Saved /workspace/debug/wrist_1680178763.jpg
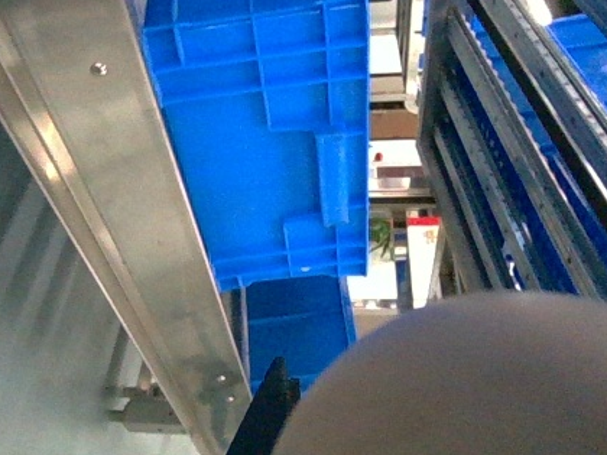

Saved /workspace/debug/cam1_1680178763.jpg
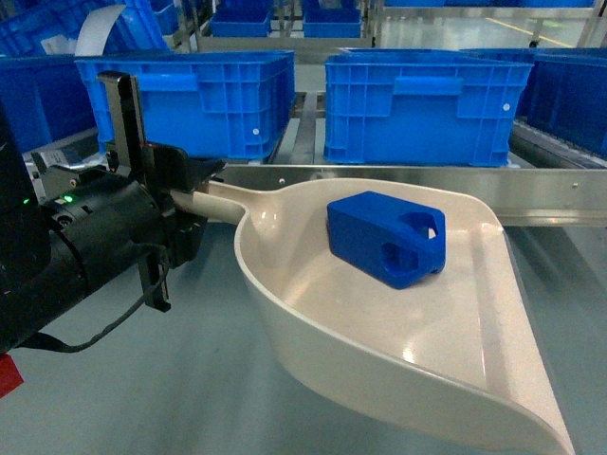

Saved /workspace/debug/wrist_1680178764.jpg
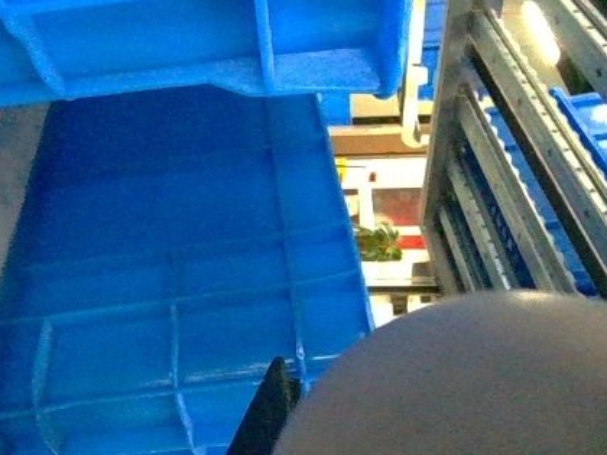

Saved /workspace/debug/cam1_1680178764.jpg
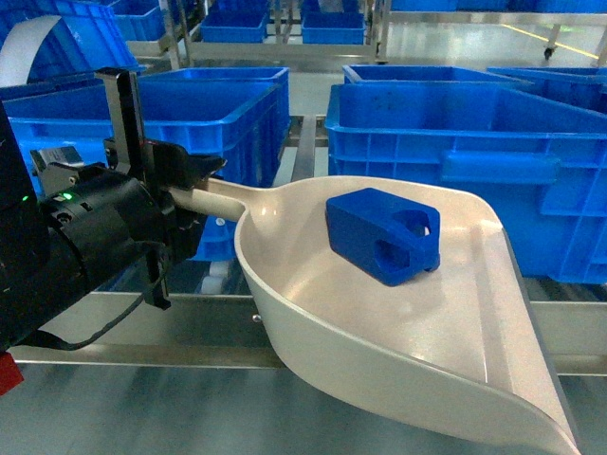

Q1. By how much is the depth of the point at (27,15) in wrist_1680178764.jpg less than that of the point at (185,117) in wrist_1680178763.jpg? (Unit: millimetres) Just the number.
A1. 347

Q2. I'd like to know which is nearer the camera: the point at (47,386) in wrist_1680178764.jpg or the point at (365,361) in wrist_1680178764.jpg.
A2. point at (365,361) in wrist_1680178764.jpg

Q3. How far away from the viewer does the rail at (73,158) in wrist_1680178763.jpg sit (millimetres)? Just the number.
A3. 391

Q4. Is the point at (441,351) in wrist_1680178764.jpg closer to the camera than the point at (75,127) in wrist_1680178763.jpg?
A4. Yes.

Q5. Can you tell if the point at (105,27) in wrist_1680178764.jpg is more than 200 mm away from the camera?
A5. No.

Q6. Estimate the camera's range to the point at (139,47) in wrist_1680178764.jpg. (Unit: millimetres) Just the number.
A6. 130

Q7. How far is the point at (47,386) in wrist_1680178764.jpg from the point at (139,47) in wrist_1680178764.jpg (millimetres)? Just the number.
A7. 157

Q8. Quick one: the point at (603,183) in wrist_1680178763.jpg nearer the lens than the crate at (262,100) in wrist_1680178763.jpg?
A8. No.

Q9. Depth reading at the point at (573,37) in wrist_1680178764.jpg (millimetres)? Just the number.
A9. 695

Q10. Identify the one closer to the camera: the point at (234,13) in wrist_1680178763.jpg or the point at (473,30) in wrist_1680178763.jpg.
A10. point at (234,13) in wrist_1680178763.jpg

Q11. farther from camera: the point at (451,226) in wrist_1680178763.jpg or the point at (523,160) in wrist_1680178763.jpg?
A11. point at (451,226) in wrist_1680178763.jpg

